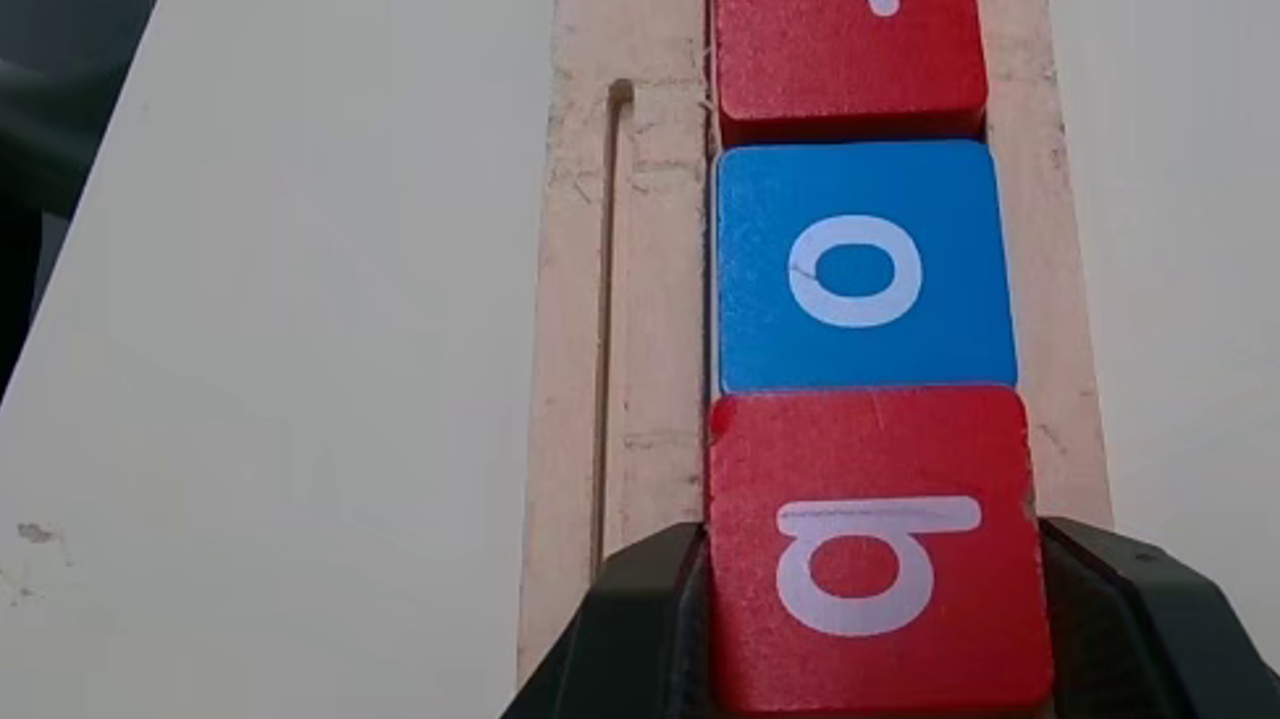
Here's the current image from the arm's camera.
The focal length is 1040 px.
Operator: Suppose another picture is butted against this photo's left edge. Is the red block seen at x=845, y=38 nearer that shared border than the opposite edge?
Robot: No.
Operator: If you pan a magnifier downward starting at the photo's top edge, which of the blue block seen at x=859, y=250 or the red block seen at x=845, y=38 does it pass over first?
Robot: The red block.
